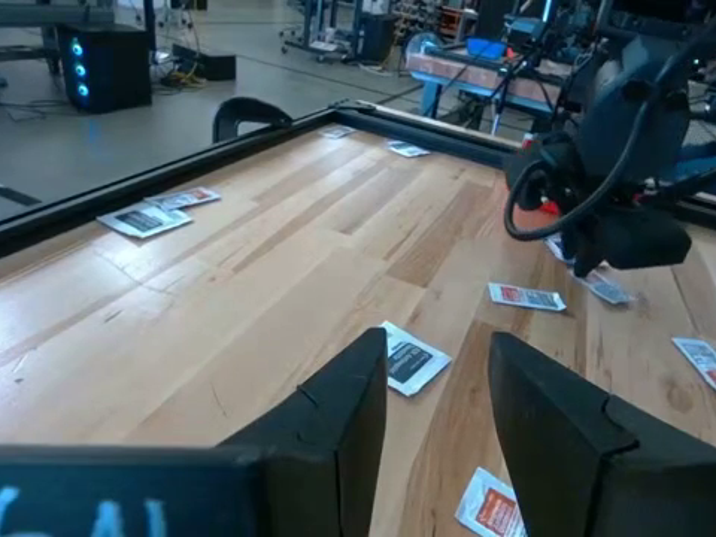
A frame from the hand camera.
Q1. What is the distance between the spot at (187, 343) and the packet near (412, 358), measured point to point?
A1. ~0.146 m.

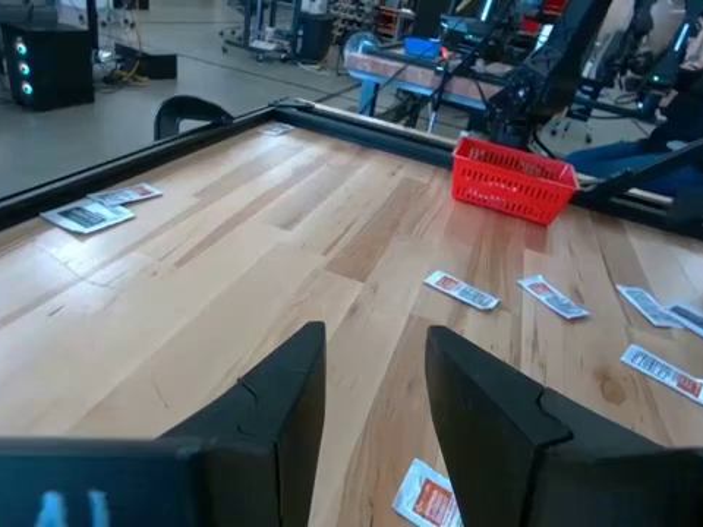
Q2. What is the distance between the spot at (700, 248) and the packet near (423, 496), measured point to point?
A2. ~0.597 m.

